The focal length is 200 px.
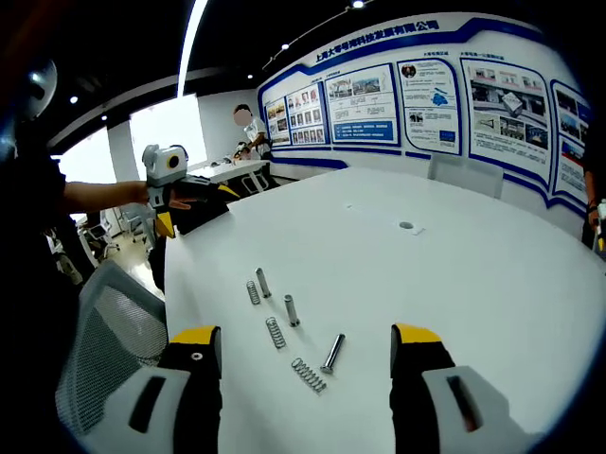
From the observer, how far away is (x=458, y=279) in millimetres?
292

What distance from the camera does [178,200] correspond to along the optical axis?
35.3 cm

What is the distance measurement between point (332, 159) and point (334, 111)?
80.6cm

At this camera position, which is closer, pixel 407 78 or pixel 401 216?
pixel 401 216

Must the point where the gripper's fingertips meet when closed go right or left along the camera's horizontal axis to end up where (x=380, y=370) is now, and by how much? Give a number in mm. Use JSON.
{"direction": "right", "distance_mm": 87}

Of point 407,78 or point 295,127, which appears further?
point 295,127

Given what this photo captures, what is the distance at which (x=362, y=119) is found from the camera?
225.6cm

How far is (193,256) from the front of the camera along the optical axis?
1.615 ft

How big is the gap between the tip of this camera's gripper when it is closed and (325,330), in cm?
15.9

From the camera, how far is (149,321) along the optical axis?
26.8 centimetres

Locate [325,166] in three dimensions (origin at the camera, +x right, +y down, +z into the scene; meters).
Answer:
(0.320, -1.154, 3.299)

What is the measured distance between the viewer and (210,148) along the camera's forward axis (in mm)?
4006

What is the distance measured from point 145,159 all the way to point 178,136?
182.90 inches

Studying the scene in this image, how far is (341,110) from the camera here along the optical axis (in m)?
2.45

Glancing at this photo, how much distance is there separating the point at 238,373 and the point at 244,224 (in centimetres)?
49.5

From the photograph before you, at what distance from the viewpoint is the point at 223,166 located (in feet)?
8.94

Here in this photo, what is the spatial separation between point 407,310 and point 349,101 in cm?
281.1

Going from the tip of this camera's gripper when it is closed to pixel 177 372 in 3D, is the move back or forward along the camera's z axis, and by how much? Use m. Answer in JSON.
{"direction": "back", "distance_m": 0.079}

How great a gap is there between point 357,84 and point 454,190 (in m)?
2.18

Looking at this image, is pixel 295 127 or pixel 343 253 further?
pixel 295 127

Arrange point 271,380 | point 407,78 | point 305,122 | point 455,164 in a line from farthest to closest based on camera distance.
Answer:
point 305,122 > point 407,78 > point 455,164 > point 271,380

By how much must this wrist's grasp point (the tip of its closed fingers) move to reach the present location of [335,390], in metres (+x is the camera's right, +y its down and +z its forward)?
(0.030, 0.121, 0.053)

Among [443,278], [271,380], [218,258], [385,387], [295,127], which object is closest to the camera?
[385,387]

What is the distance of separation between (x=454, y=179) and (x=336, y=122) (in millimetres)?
2348

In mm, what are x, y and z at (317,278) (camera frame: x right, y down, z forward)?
(21, 84, 366)

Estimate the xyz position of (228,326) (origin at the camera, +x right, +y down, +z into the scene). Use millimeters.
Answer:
(-125, 150, 279)

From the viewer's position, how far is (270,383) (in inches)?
7.61
